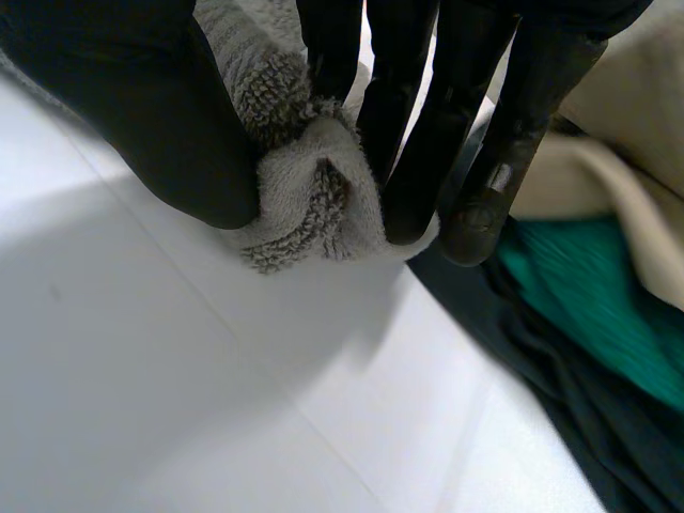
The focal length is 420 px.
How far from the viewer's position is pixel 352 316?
0.16m

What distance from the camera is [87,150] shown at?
127mm

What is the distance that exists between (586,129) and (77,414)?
0.604ft

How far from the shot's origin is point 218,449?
10.4 centimetres

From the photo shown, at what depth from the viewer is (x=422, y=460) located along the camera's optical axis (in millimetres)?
143

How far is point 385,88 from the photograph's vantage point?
0.13 metres

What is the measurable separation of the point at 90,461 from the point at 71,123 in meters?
0.10

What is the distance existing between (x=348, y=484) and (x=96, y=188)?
0.11 meters

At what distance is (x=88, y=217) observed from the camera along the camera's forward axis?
0.380 feet

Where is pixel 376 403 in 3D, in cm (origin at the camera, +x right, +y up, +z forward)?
(1.3, -5.1, 14.4)

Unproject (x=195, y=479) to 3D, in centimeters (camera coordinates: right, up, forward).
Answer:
(-3.3, -5.3, 9.8)

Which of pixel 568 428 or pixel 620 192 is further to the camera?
pixel 568 428

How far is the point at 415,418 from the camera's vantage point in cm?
15.1

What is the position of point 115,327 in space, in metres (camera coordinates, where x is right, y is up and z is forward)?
(-0.056, -0.019, 0.105)

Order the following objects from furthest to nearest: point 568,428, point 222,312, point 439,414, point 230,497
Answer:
point 568,428 > point 439,414 > point 222,312 > point 230,497

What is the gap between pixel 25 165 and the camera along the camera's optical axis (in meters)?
0.11

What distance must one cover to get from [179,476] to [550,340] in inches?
6.09

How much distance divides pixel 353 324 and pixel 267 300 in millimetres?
36

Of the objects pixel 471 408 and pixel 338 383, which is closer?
pixel 338 383

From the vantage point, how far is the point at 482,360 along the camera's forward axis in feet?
0.65

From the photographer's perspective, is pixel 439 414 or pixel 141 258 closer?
pixel 141 258

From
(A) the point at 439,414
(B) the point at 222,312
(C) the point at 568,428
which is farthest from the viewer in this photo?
(C) the point at 568,428
